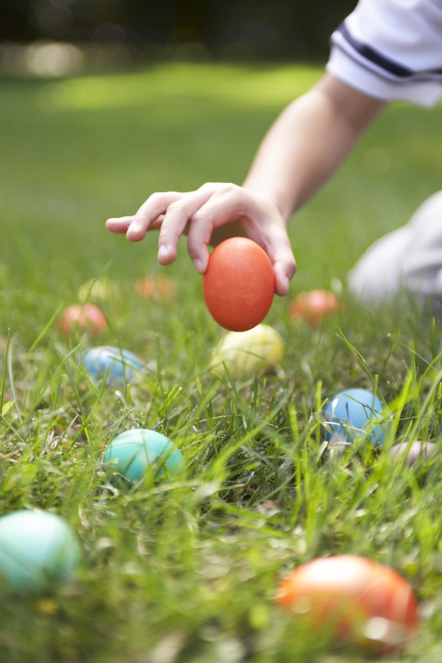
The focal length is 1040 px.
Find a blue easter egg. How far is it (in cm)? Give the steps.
Position in the image: (144, 456)
Endpoints: (106, 449), (183, 462)
Size in the image = √((183 − 106)² + (462 − 449)²) = 78 px
Actual size ≈ 4.5 cm
Depth = focal length × actual size ÷ size in the image = 1040 × 4.5 ÷ 78 = 60.0 cm
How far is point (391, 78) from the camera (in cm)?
78.9
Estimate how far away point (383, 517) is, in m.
0.55
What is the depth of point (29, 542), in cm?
51.6
